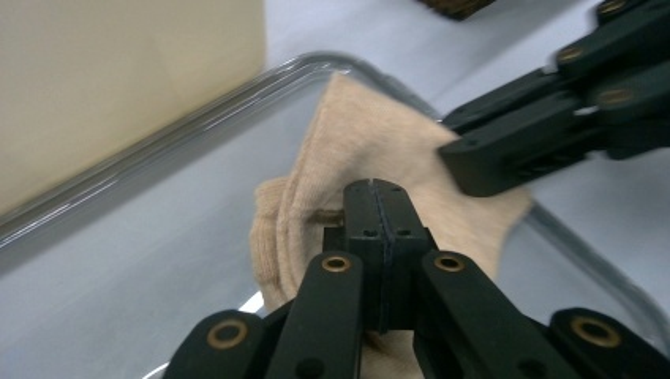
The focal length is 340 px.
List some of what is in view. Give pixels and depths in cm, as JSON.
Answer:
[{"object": "sock", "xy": [372, 135], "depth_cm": 9.7}]

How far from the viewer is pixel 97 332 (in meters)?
0.114

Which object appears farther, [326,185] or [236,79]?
[236,79]

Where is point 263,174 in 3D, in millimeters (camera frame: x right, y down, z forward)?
(-31, -6, 146)

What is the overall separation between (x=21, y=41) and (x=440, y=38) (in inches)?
7.20

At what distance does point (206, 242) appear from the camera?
0.131m

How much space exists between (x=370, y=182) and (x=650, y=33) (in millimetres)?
93

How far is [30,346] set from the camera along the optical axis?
0.111 meters

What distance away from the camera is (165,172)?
5.63 inches

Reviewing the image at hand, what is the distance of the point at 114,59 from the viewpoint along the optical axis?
11.1 cm

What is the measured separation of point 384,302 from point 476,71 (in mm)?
159

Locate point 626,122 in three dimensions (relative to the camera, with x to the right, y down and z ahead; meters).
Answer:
(0.076, -0.018, 0.088)

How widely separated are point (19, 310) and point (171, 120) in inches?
3.38

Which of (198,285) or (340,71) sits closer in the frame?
(198,285)

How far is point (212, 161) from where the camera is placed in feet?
0.482

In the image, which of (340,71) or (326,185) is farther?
(340,71)

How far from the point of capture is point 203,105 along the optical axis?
0.155 metres

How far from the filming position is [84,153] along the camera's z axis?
0.130m
